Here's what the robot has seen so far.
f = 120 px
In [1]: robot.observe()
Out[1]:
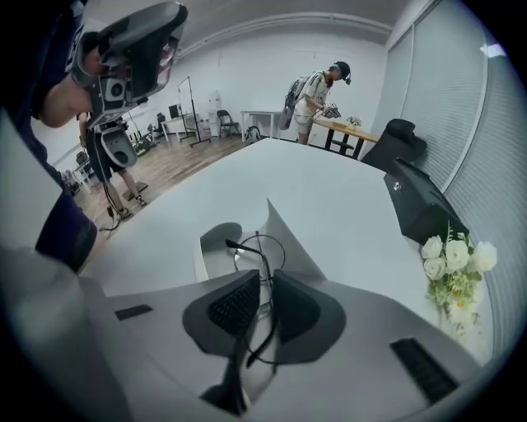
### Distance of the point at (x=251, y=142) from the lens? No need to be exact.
It's about 2.8 m away.

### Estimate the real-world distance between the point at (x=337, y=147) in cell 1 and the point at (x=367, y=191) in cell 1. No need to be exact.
It's about 3.0 m.

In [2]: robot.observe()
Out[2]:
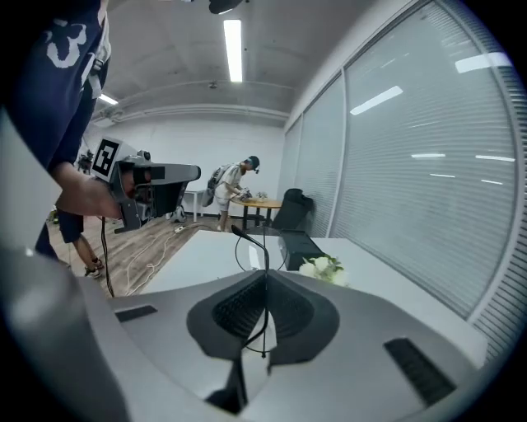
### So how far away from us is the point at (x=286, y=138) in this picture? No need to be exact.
Roughly 2.8 m from the viewpoint.

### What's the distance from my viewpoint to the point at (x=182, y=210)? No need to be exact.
Depth: 2.7 m.

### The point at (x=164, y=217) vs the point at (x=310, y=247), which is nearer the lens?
Looks like the point at (x=310, y=247).

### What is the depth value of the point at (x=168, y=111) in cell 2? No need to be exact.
Maybe 2.2 m.

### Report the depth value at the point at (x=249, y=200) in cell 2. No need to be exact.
It's roughly 2.1 m from the lens.

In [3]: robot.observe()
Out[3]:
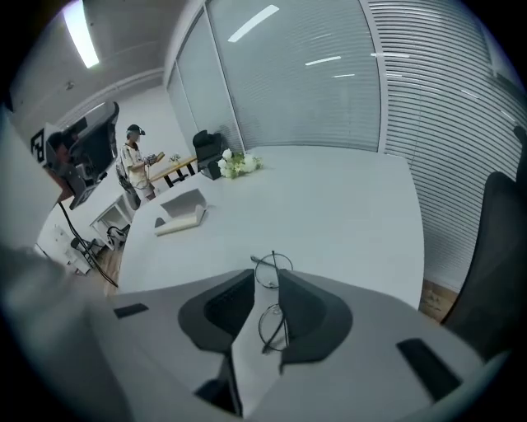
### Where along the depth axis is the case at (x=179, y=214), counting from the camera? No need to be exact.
The camera is 0.4 m from the case at (x=179, y=214).

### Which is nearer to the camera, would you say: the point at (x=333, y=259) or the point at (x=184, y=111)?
Should be the point at (x=333, y=259).

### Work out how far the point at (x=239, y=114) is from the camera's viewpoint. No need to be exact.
Close to 1.0 m.

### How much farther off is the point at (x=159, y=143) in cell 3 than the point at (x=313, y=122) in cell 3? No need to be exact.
The point at (x=159, y=143) in cell 3 is farther by 1.5 m.

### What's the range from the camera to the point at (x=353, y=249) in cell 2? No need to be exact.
It's about 0.7 m away.

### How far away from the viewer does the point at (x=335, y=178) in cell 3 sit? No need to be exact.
About 0.3 m.

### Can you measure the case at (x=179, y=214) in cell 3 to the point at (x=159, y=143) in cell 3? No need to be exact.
roughly 3.1 m

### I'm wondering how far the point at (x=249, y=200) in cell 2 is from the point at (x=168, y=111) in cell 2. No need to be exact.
About 3.3 m, straight-line.

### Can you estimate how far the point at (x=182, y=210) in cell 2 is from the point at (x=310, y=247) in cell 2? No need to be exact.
Estimated: 3.1 m.

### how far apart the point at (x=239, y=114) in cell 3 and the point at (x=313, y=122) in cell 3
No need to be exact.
That's roughly 0.7 m.

